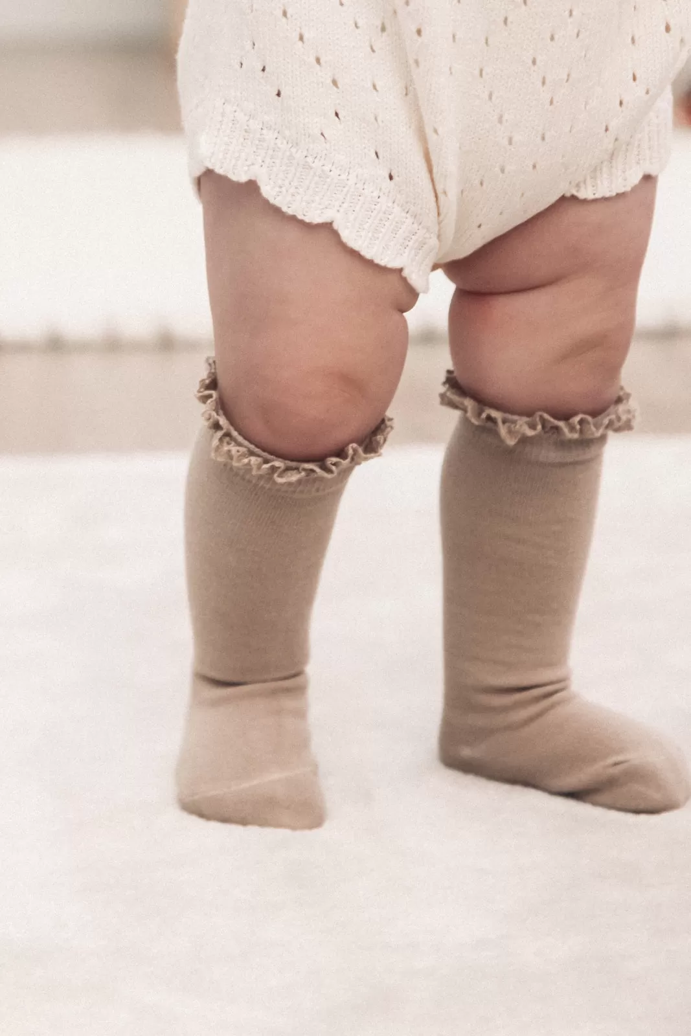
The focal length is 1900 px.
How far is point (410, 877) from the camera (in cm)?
75.4
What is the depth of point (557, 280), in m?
0.741
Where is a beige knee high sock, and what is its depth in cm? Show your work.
Pixel: (255, 621)
Edges: (209, 360), (247, 821)
Size in the image = √((247 − 209)² + (821 − 360)²) = 463 px
Actual size ≈ 19.0 cm
Depth = focal length × actual size ÷ size in the image = 1900 × 19.0 ÷ 463 = 78.0 cm
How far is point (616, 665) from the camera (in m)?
0.909
